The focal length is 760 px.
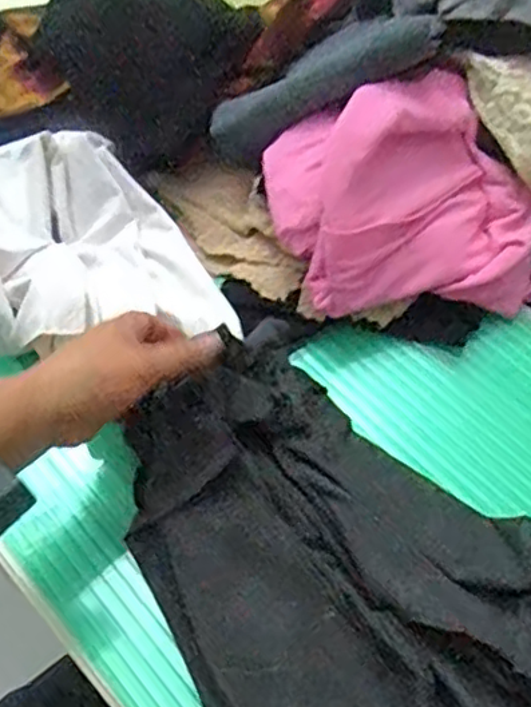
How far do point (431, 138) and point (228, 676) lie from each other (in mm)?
398

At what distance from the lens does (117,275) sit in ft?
1.945

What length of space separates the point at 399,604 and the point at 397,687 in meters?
0.048

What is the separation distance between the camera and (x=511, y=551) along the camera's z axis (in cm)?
47.2

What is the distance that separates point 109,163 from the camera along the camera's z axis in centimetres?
61.8

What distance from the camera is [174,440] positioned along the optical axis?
505 millimetres

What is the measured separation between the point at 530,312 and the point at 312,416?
0.681ft

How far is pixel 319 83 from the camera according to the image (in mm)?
594

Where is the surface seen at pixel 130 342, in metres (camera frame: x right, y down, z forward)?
(-0.085, -0.006, 0.479)

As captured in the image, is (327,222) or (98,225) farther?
(98,225)

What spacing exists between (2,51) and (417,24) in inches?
15.64

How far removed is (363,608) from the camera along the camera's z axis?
458 mm

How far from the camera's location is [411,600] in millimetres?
459

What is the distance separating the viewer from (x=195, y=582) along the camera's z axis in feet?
1.558

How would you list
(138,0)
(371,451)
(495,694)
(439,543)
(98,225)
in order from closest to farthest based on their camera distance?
1. (495,694)
2. (439,543)
3. (371,451)
4. (98,225)
5. (138,0)

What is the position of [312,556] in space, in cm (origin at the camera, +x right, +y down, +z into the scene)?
(3.0, 13.0, 48.0)

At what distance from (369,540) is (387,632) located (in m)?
0.060

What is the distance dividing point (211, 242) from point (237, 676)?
0.346 m

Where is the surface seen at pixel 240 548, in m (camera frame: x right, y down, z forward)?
(-0.016, 0.126, 0.484)

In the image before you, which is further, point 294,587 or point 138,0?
point 138,0

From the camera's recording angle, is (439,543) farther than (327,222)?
No

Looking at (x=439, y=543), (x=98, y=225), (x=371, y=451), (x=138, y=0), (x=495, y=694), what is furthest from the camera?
(x=138, y=0)

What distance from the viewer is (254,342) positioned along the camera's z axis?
1.801 feet
